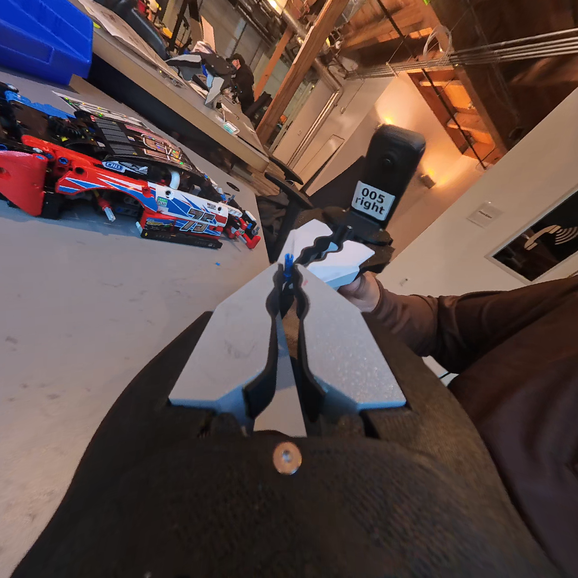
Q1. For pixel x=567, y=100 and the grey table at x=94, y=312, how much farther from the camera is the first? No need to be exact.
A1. 212cm

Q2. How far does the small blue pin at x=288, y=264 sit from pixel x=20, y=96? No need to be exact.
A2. 28cm

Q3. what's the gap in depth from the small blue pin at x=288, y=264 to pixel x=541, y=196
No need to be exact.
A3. 204cm

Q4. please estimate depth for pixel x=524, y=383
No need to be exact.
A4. 23cm

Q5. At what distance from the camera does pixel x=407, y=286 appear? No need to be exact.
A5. 288cm

